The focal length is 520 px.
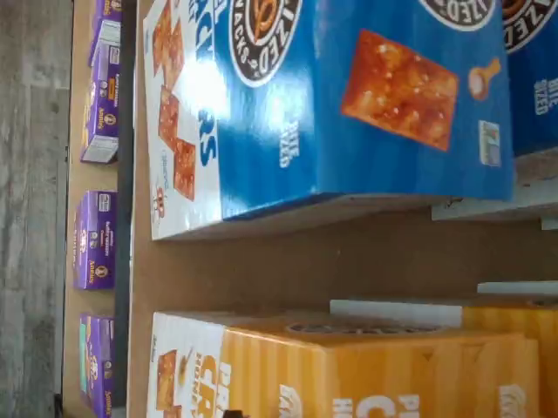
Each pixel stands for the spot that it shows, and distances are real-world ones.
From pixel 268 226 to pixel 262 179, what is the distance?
90 mm

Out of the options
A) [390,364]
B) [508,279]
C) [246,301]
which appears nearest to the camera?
[390,364]

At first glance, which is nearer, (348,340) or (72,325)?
(348,340)

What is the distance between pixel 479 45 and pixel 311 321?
0.389 feet

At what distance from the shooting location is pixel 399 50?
148 mm

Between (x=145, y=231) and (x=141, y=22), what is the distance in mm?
135

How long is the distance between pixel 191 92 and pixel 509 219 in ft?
0.999

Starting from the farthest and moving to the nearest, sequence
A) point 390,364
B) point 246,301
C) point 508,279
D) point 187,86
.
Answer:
point 508,279
point 246,301
point 187,86
point 390,364

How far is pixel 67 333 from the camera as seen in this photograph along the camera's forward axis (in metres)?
0.907

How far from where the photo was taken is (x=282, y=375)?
0.153m

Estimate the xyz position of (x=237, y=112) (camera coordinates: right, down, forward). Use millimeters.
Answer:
(-18, -39, 194)

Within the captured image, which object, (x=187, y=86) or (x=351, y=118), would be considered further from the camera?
(x=187, y=86)

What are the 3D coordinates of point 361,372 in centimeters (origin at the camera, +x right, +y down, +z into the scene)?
(1.9, 3.8, 13.2)

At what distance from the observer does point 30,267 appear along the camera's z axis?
3.114 feet

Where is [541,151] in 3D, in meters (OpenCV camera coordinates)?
(0.108, -0.028, 0.224)

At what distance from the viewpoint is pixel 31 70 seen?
0.988 metres

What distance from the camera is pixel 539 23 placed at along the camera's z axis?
21.9cm

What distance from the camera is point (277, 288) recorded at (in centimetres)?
36.3

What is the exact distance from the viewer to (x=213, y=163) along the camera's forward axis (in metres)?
0.217

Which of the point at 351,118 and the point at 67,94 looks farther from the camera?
the point at 67,94

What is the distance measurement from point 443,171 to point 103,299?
34.62 inches

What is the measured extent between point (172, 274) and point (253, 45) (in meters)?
0.186

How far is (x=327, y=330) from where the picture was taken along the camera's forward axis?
0.170 m
